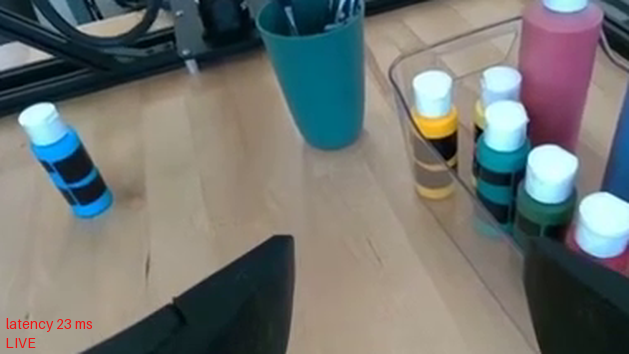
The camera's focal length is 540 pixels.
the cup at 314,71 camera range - 17 in.
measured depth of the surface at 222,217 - 18 in.
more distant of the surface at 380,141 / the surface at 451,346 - The surface at 380,141.
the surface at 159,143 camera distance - 21 in.
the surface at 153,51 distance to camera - 25 in.
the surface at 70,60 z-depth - 24 in.
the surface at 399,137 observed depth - 19 in.
